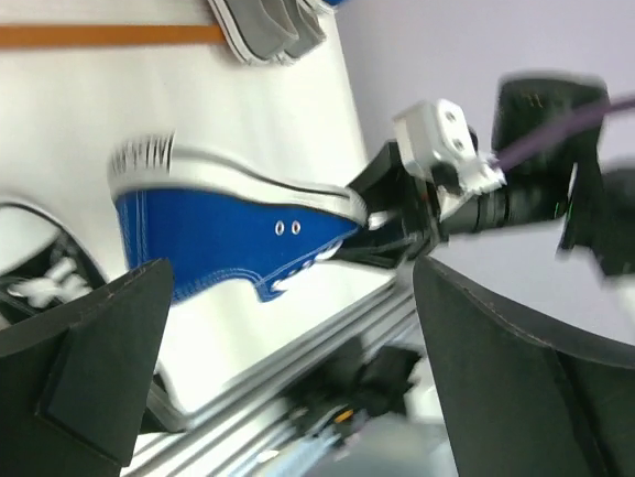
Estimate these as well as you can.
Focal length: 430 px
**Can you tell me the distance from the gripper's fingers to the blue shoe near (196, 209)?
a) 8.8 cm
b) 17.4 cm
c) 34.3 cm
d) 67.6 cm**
a

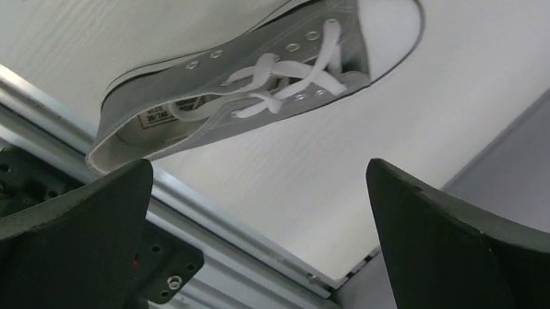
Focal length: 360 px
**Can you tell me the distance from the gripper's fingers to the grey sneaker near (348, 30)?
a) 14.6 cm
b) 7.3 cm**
a

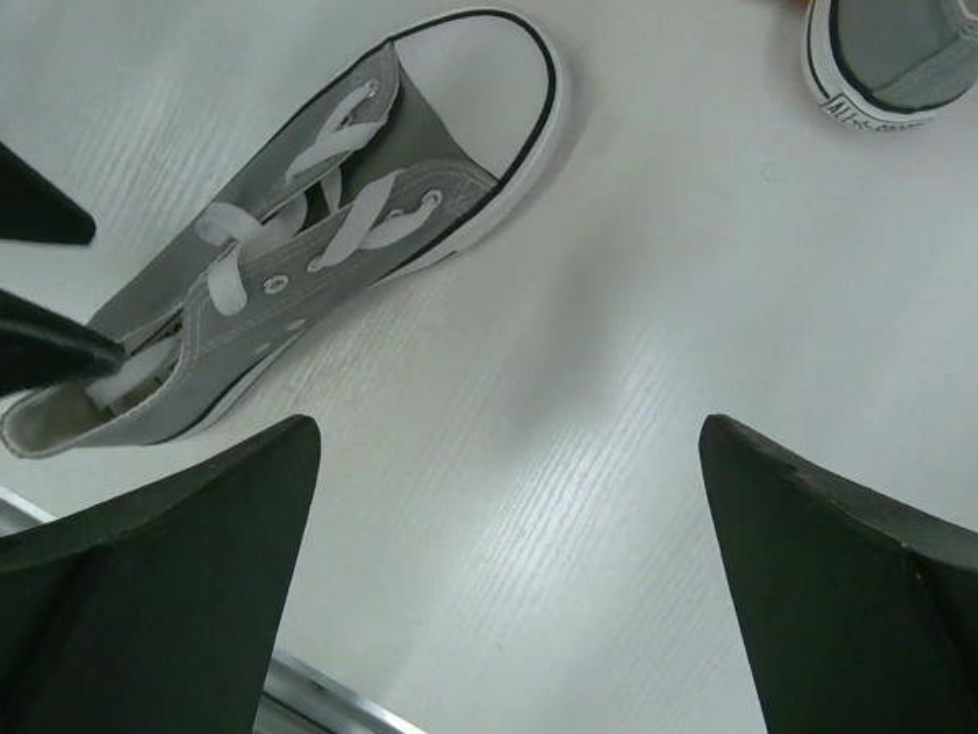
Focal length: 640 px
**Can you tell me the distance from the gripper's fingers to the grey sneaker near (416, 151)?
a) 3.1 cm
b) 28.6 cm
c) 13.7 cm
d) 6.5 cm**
c

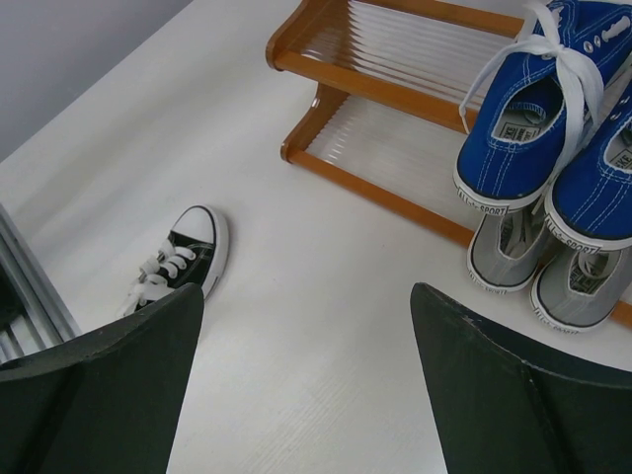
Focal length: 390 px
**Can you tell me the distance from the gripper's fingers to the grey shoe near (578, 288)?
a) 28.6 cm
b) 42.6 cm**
a

